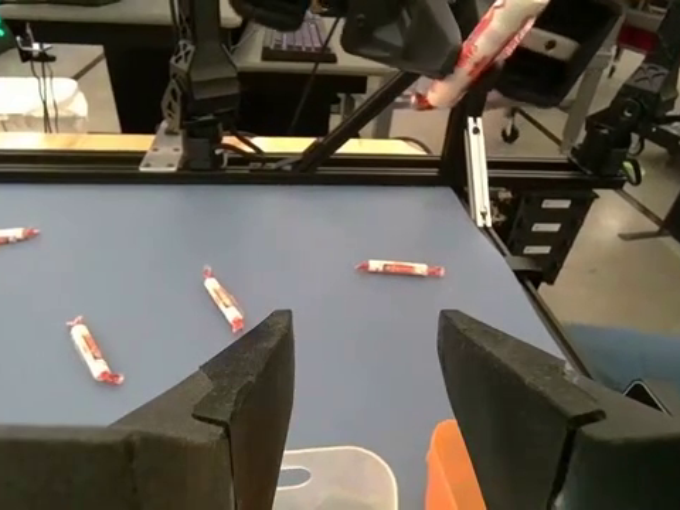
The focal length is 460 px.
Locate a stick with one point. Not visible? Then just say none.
(492, 34)
